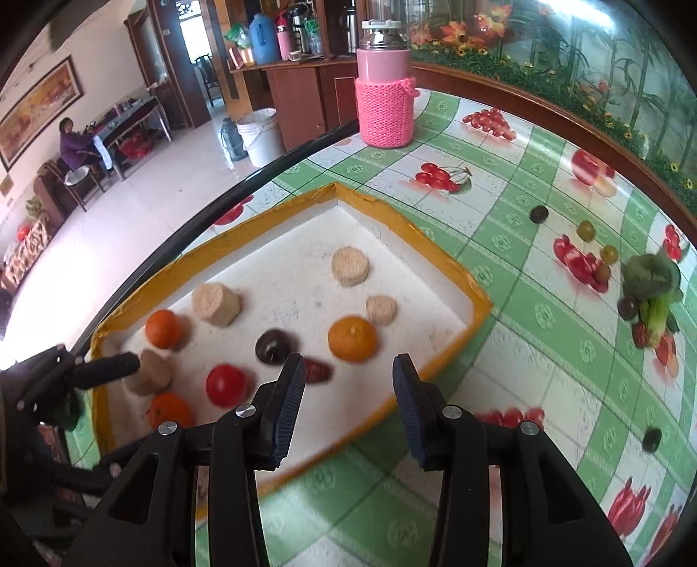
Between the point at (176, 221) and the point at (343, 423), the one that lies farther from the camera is the point at (176, 221).
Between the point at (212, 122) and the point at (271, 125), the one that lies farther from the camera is the point at (212, 122).
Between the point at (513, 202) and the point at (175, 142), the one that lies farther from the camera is the point at (175, 142).
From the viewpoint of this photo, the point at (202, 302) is 0.2 metres away.
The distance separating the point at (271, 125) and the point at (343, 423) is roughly 1.8 metres.
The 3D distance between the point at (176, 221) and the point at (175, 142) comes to 2.0 metres.
